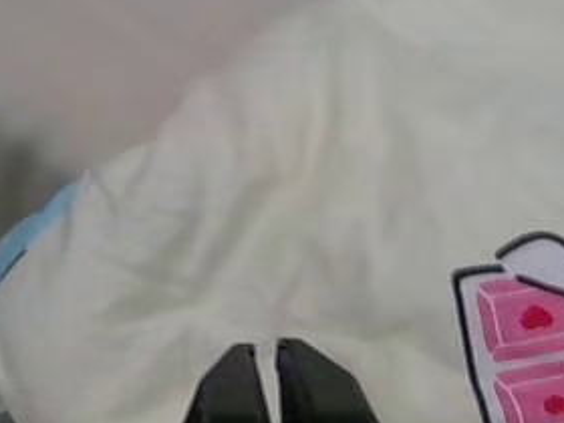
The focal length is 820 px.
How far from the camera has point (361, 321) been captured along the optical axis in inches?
9.99

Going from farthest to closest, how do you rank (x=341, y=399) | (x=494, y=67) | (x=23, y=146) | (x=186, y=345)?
(x=23, y=146) → (x=494, y=67) → (x=186, y=345) → (x=341, y=399)

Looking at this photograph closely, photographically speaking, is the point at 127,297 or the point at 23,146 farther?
the point at 23,146

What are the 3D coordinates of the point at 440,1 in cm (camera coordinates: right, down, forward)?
(5.6, -7.6, 31.1)

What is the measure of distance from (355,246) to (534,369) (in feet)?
0.21

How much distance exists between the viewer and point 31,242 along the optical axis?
10.14 inches

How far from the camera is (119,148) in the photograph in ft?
1.15

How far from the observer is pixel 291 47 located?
29.7 cm

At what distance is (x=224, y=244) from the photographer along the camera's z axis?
0.859 feet

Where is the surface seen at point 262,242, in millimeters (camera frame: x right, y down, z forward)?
(-7, 10, 262)

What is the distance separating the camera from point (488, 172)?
0.27 meters

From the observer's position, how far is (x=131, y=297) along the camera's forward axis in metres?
0.26

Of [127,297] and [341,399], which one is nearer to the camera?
[341,399]

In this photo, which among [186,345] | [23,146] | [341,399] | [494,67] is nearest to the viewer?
[341,399]

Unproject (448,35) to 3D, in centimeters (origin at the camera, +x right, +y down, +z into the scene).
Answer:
(5.7, -6.1, 30.0)

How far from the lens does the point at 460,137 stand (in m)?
0.28

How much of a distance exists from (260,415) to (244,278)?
0.17 m

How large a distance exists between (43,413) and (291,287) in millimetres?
85

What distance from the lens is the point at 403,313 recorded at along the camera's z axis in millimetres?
253

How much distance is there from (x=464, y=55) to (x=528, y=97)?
0.089ft

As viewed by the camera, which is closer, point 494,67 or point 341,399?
point 341,399

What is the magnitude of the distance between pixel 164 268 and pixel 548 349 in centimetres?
11.8
